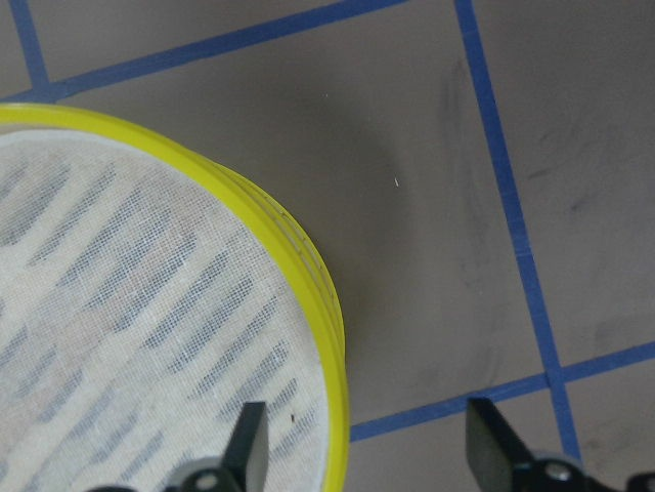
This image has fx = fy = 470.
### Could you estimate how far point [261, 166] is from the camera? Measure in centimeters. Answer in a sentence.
In this image, the depth of point [261, 166] is roughly 27.0 cm.

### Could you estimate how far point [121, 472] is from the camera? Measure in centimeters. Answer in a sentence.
In this image, the depth of point [121, 472] is roughly 19.2 cm.

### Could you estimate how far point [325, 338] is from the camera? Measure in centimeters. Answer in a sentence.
In this image, the depth of point [325, 338] is roughly 15.2 cm.

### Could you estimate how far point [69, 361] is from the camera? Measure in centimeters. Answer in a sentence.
In this image, the depth of point [69, 361] is roughly 18.9 cm.

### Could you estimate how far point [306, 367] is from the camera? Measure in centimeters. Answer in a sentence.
In this image, the depth of point [306, 367] is roughly 18.7 cm.

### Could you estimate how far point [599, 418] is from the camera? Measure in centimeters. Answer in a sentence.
In this image, the depth of point [599, 418] is roughly 28.4 cm.

